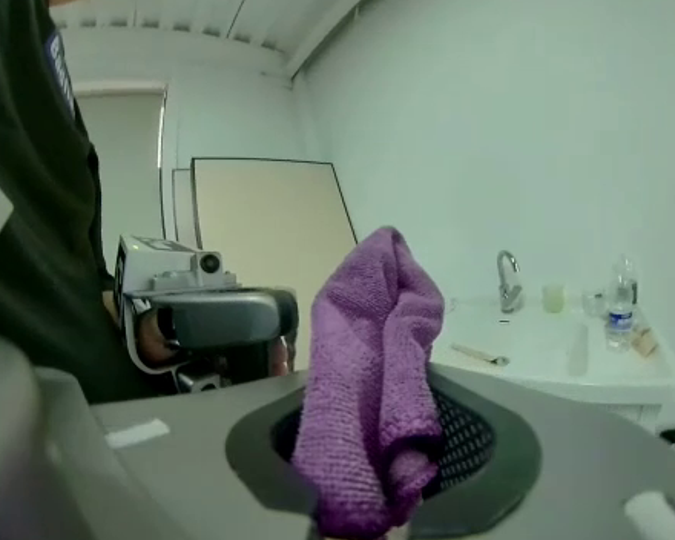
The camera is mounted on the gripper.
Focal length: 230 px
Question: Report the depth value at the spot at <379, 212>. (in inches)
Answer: about 51.5 inches

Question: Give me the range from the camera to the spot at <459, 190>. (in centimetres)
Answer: about 88.1 centimetres

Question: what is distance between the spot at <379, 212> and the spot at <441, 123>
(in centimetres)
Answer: about 59.7 centimetres

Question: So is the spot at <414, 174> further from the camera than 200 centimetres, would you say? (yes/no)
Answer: no

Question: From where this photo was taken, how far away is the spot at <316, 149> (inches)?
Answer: about 65.0 inches

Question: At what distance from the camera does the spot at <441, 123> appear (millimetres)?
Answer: about 870 millimetres

